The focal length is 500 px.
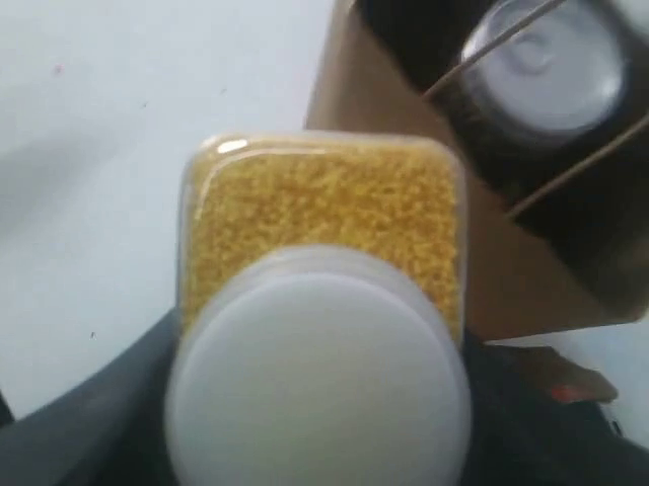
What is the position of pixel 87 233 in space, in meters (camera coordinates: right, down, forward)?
(-0.219, 0.012, 0.469)

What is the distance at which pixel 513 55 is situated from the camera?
0.777 ft

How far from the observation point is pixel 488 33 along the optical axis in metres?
0.239

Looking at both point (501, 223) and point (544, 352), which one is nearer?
point (501, 223)

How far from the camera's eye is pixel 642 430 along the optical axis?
470 mm

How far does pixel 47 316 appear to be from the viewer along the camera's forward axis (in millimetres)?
440

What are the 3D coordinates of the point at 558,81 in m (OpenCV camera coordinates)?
(0.110, -0.065, 0.237)

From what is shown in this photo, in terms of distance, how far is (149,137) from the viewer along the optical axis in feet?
1.672

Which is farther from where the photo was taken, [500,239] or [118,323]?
[118,323]

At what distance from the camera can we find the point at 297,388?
8.1cm

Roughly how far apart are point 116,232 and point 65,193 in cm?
6.3

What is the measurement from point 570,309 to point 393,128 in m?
0.134

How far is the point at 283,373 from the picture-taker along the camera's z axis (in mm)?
81

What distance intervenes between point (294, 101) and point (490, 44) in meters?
0.329

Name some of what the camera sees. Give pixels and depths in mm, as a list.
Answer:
- dark can (553, 71): 237 mm

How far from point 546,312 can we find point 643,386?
299mm

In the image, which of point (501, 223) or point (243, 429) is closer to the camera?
point (243, 429)

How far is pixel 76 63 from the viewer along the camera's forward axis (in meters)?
0.528
